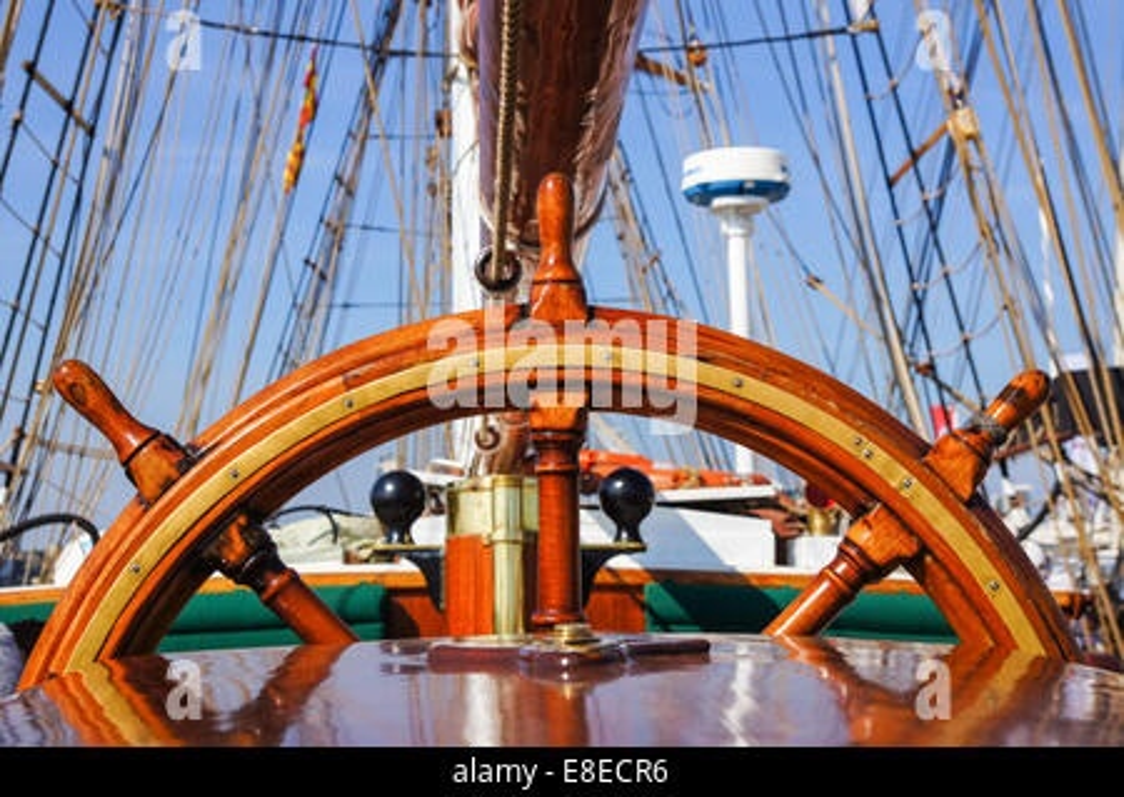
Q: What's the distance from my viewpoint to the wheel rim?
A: Approx. 1.74m.
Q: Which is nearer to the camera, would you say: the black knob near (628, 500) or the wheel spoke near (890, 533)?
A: The wheel spoke.
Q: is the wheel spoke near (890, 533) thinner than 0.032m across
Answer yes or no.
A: No.
